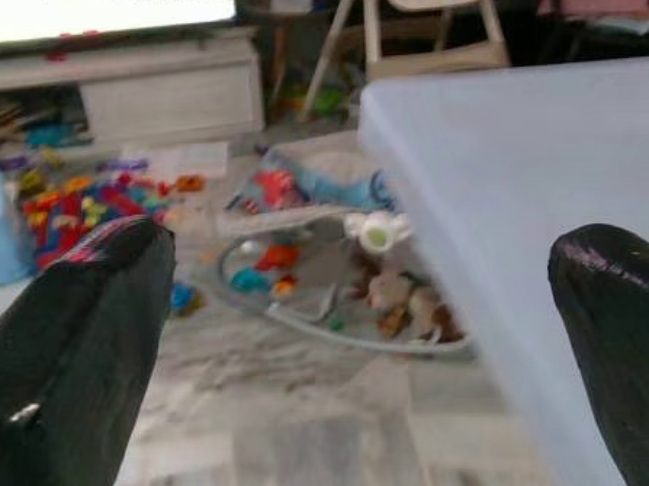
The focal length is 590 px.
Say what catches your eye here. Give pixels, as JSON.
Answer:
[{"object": "pale blue table", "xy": [546, 183]}]

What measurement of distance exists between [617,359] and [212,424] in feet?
3.441

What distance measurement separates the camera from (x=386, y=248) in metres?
1.036

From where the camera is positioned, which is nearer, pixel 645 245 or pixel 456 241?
pixel 645 245

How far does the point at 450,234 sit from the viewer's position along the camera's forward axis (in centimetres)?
27.1

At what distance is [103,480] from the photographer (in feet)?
0.247

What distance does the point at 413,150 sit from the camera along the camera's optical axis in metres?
0.340

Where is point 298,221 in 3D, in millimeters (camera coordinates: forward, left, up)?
(1141, 51, 43)

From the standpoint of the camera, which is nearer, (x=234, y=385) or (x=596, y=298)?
(x=596, y=298)

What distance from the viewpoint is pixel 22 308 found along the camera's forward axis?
0.225 ft

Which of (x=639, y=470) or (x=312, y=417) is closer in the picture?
(x=639, y=470)

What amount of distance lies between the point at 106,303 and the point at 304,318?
117.8 cm

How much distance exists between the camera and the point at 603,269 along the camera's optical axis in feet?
0.282

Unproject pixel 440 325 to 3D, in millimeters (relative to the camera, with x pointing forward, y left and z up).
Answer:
(1170, -227, -161)

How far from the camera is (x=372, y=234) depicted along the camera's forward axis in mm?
1038

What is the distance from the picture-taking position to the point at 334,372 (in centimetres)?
114.0

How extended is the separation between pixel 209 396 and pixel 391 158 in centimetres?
86.0

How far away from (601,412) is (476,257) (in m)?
0.167
